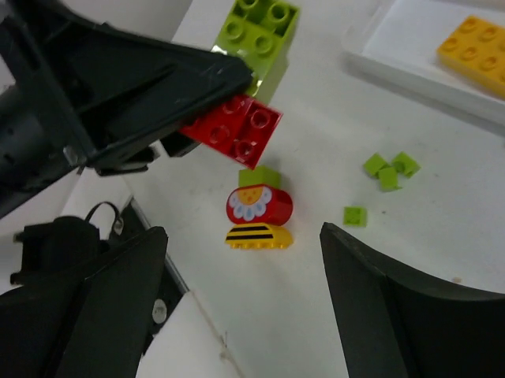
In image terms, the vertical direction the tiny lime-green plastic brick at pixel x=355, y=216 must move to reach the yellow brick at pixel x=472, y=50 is up.
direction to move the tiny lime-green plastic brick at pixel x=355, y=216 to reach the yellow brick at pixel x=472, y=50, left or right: right
